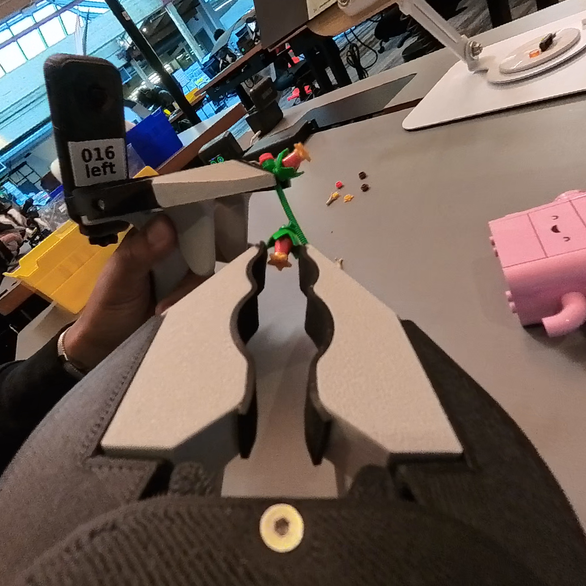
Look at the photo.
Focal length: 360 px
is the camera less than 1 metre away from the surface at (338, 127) yes
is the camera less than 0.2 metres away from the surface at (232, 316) yes
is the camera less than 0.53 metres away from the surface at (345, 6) yes
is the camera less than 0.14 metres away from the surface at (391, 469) yes
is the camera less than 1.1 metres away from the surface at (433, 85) yes
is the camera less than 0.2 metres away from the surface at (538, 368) yes
